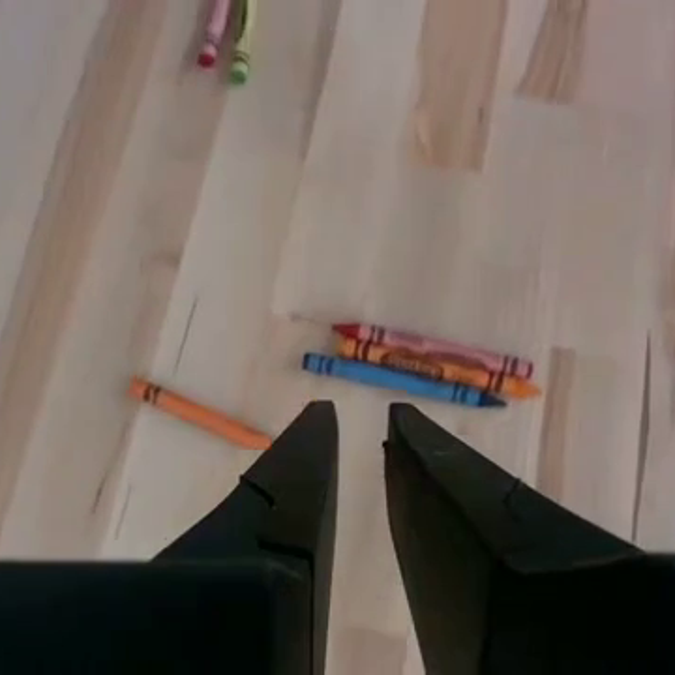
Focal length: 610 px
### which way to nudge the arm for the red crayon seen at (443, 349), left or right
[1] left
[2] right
[2] right

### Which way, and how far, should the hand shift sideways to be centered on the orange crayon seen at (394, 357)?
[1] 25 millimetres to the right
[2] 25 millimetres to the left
[1] 25 millimetres to the right

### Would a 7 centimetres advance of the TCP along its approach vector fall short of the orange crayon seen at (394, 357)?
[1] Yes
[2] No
[1] Yes

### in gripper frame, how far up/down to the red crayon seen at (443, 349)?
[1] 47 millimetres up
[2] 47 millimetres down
[2] 47 millimetres down

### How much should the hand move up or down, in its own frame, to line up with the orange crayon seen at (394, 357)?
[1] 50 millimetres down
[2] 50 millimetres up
[1] 50 millimetres down

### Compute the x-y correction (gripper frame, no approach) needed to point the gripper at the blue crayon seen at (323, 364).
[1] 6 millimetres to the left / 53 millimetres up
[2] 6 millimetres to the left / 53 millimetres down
[2] 6 millimetres to the left / 53 millimetres down

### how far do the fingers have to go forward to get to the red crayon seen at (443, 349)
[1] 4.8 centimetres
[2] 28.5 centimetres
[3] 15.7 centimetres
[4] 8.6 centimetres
[3] 15.7 centimetres

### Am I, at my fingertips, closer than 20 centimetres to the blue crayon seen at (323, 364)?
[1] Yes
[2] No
[1] Yes

